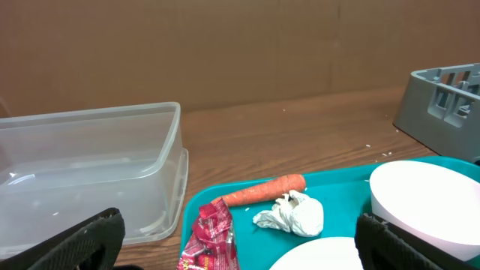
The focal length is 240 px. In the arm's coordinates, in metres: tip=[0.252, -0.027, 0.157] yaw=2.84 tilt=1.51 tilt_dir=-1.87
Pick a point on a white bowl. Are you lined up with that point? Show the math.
White bowl: at (425, 197)
Spot straight below the gripper: below the picture
Gap right in the picture ≈ 0.193 m
Gap up in the picture ≈ 0.127 m
Picture right, in the arm's axes = (cos(yaw), sin(yaw)) = (cos(2.84), sin(2.84)) = (-0.955, 0.297)
Picture up, in the arm's axes = (-sin(yaw), cos(yaw)) = (-0.297, -0.955)
Move = gap right × picture right + gap up × picture up = 0.193 × (-0.955, 0.297) + 0.127 × (-0.297, -0.955) = (-0.222, -0.064) m
Target = tip + move = (0.252, -0.027) + (-0.222, -0.064) = (0.030, -0.091) m
Length of the move = √((-0.222)² + (-0.064)²) = 0.231 m
Lined up (within 0.02 m)? 0.231 ≥ 0.02, so no
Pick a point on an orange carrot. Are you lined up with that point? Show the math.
Orange carrot: at (268, 190)
Spot straight below the gripper: below the picture
Gap right in the picture ≈ 0.030 m
Gap up in the picture ≈ 0.174 m
Picture right, in the arm's axes = (cos(yaw), sin(yaw)) = (cos(2.84), sin(2.84)) = (-0.955, 0.297)
Picture up, in the arm's axes = (-sin(yaw), cos(yaw)) = (-0.297, -0.955)
Move = gap right × picture right + gap up × picture up = 0.030 × (-0.955, 0.297) + 0.174 × (-0.297, -0.955) = (-0.080, -0.157) m
Target = tip + move = (0.252, -0.027) + (-0.080, -0.157) = (0.172, -0.184) m
Length of the move = √((-0.080)² + (-0.157)²) = 0.176 m
Lined up (within 0.02 m)? 0.176 ≥ 0.02, so no
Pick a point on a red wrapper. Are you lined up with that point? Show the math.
Red wrapper: at (208, 254)
Spot straight below the gripper: below the picture
Gap right in the picture ≈ -0.040 m
Gap up in the picture ≈ 0.087 m
Picture right, in the arm's axes = (cos(yaw), sin(yaw)) = (cos(2.84), sin(2.84)) = (-0.955, 0.297)
Picture up, in the arm's axes = (-sin(yaw), cos(yaw)) = (-0.297, -0.955)
Move = gap right × picture right + gap up × picture up = -0.040 × (-0.955, 0.297) + 0.087 × (-0.297, -0.955) = (0.012, -0.095) m
Target = tip + move = (0.252, -0.027) + (0.012, -0.095) = (0.264, -0.122) m
Length of the move = √(0.012² + (-0.095)²) = 0.096 m
Lined up (within 0.02 m)? 0.096 ≥ 0.02, so no
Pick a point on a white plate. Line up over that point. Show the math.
White plate: at (328, 253)
Spot straight below the gripper: below the picture
Gap right in the picture ≈ 0.081 m
Gap up in the picture ≈ 0.087 m
Picture right, in the arm's axes = (cos(yaw), sin(yaw)) = (cos(2.84), sin(2.84)) = (-0.955, 0.297)
Picture up, in the arm's axes = (-sin(yaw), cos(yaw)) = (-0.297, -0.955)
Move = gap right × picture right + gap up × picture up = 0.081 × (-0.955, 0.297) + 0.087 × (-0.297, -0.955) = (-0.103, -0.059) m
Target = tip + move = (0.252, -0.027) + (-0.103, -0.059) = (0.149, -0.086) m
Length of the move = √((-0.103)² + (-0.059)²) = 0.119 m
Lined up to begin with (within 0.02 m)? 0.119 ≥ 0.02, so no
